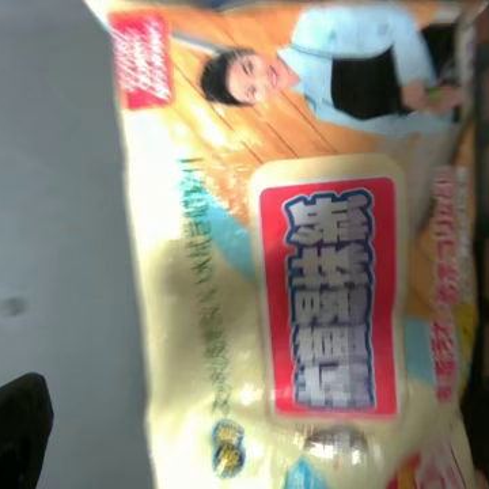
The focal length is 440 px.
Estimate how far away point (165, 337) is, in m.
0.142
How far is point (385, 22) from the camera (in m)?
0.133
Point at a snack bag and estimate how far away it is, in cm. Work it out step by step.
Pixel: (260, 371)
Endpoints: (133, 245), (468, 242)
Span in the image = √((468 − 133)² + (245 − 242)²) = 335 px
Real span ≈ 11.1 cm
Distance from the camera = focal length × real span / span in the image = 440 × 11.1 / 335 = 14.6 cm
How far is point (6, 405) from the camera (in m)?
0.080
